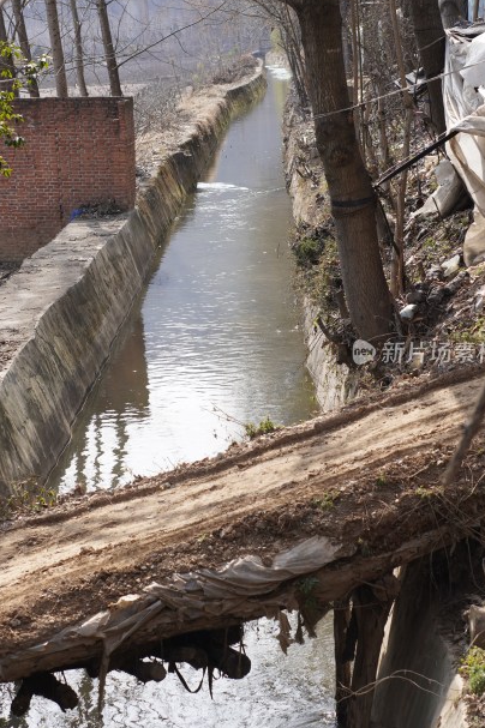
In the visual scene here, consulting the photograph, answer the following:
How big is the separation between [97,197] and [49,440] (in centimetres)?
917

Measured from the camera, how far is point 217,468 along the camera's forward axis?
6510mm

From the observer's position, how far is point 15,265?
19.7 metres

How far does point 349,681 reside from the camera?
6380mm

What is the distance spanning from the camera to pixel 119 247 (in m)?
17.8

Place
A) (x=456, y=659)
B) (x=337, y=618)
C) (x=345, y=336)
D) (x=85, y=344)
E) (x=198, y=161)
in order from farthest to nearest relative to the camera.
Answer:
1. (x=198, y=161)
2. (x=85, y=344)
3. (x=345, y=336)
4. (x=337, y=618)
5. (x=456, y=659)

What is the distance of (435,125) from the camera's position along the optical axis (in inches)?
472

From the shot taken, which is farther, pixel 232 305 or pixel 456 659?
pixel 232 305

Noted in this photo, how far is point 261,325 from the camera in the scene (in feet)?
51.6

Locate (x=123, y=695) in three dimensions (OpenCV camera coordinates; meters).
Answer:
(-0.83, 2.30, 7.44)

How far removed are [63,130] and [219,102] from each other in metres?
19.8

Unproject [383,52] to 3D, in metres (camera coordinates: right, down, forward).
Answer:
(2.33, -5.15, 17.61)

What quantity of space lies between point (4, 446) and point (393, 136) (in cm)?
897

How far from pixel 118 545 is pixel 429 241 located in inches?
253

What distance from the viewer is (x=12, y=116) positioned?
34.5ft

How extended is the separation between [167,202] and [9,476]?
14247 millimetres

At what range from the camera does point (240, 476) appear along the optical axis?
6.31 meters

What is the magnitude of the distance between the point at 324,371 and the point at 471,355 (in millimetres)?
4047

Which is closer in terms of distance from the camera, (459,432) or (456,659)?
(456,659)

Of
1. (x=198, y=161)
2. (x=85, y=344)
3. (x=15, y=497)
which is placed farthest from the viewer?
(x=198, y=161)

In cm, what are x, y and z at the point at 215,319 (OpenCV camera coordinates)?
(-41, -67, 1621)

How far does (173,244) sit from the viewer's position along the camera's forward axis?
70.7 ft

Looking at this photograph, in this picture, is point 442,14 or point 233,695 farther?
point 442,14
